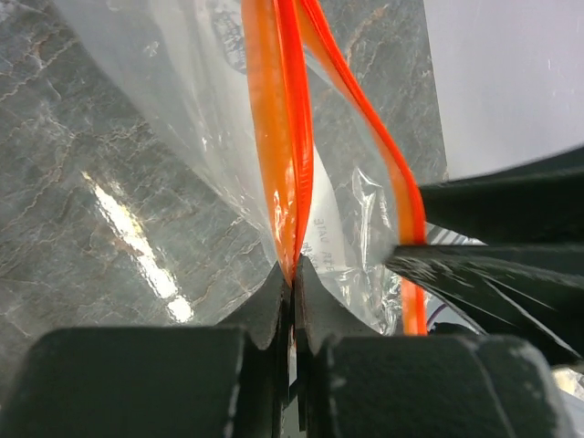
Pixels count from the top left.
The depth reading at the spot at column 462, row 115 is 57.0 cm.
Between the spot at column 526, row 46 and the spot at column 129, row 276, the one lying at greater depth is the spot at column 526, row 46.
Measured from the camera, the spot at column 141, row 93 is 25.8 cm away.
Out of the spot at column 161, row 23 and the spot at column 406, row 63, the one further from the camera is the spot at column 406, row 63.
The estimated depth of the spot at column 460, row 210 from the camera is 17.5 cm.
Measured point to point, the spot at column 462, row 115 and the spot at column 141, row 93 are 49.6 cm apart.
